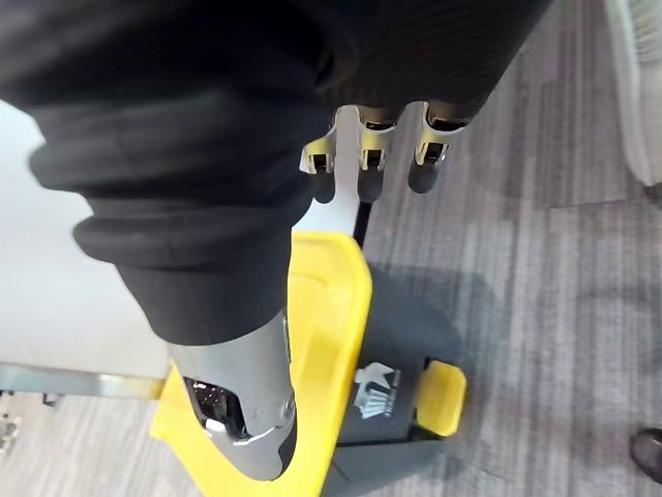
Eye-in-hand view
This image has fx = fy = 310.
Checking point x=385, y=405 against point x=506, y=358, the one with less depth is point x=385, y=405.
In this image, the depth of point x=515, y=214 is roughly 23.7 in.
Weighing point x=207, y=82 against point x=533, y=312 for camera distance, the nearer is point x=207, y=82.
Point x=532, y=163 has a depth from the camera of 24.1 in.
